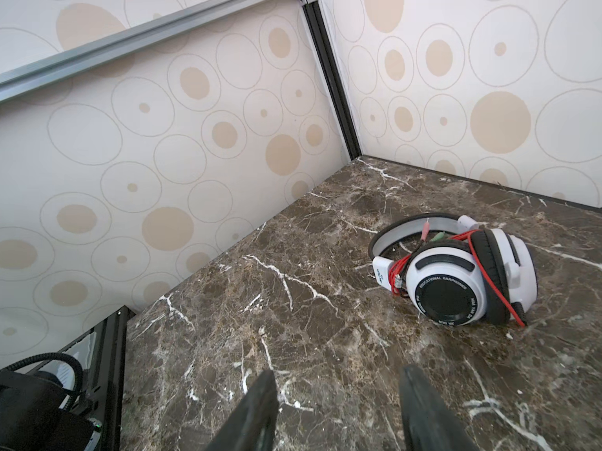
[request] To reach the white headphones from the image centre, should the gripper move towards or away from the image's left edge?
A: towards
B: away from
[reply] B
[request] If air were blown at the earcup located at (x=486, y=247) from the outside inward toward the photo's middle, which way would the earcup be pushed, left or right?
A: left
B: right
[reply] A
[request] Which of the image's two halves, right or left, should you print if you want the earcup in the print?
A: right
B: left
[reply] A
